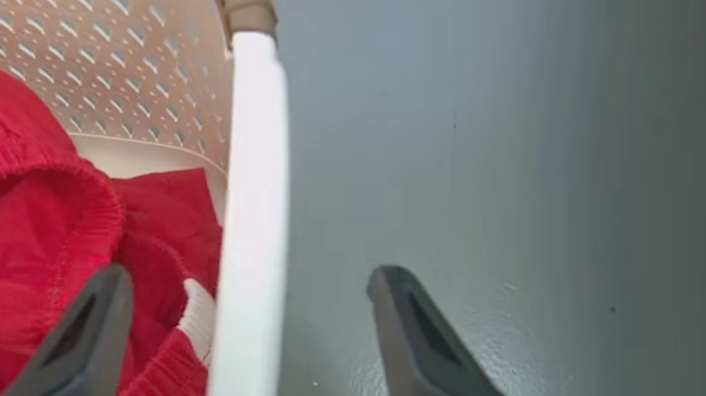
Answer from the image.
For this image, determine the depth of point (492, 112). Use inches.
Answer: Approximately 9.1 inches.
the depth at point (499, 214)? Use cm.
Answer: That's 22.1 centimetres.
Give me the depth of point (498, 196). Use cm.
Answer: It's roughly 22.3 centimetres from the lens.
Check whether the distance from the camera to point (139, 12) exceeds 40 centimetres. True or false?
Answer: False.
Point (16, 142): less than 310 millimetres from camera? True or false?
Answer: True.
